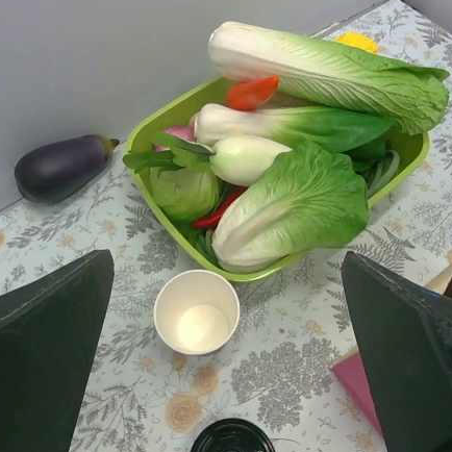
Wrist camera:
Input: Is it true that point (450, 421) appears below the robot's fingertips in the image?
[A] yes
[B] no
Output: A
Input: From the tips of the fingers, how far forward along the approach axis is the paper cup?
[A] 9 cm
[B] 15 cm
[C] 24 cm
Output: B
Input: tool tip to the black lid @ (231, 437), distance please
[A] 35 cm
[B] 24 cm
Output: A
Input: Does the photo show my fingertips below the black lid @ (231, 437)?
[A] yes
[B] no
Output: B
